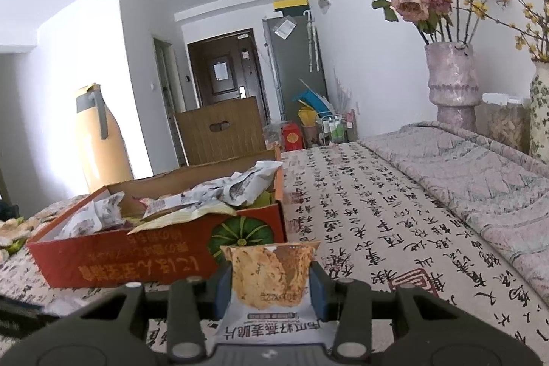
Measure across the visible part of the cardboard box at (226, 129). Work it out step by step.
Physical size ≈ 37.6 cm
Edge pixels: (181, 140), (261, 122)
Size in pixels = √((261 − 181)² + (140 − 122)²) = 82 px
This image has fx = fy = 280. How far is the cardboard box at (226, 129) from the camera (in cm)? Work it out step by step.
Depth = focal length × physical size / size in pixels = 280 × 37.6 / 82 = 128.4 cm
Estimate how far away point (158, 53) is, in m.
3.27
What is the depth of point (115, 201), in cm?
34.1
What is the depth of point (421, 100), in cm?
92.1
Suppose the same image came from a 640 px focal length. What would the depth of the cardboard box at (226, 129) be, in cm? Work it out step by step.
Depth = focal length × physical size / size in pixels = 640 × 37.6 / 82 = 293.5 cm
